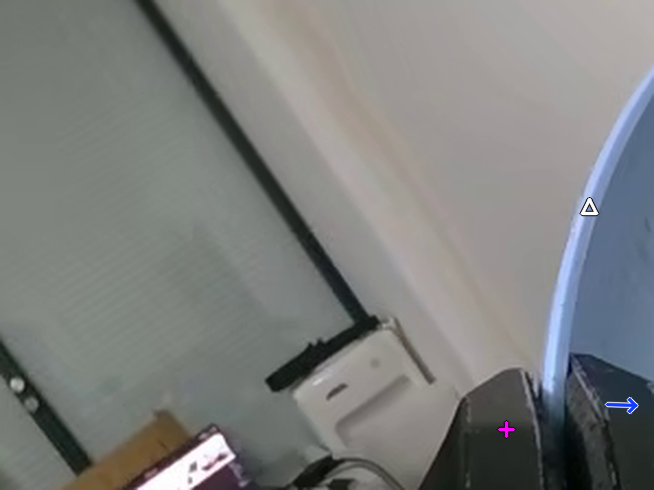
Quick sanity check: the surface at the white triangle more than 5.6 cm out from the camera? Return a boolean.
True
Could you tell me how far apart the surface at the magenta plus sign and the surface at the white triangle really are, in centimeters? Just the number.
3.8
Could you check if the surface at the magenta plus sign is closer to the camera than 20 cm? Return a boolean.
True
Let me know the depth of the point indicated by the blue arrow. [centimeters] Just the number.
7.7
